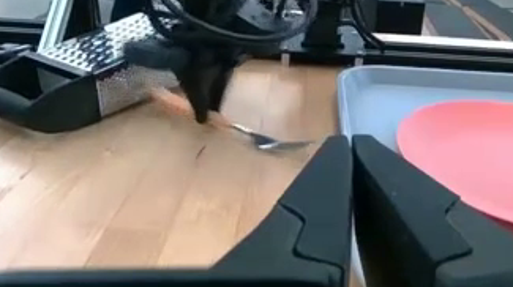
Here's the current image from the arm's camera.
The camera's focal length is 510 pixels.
Q1. Should the TCP slide left or right to align with the tines located at (273, 141)? Answer in a sentence.
A1. The tines located at (273, 141) lies to the gripper's left.

Q2. How far forward until the jaws are level with the tines located at (273, 141) (mm)? Answer in a sentence.
A2. Counting only the direction the gripper points, the tines located at (273, 141) is ahead of the jaw tips by 379 mm.

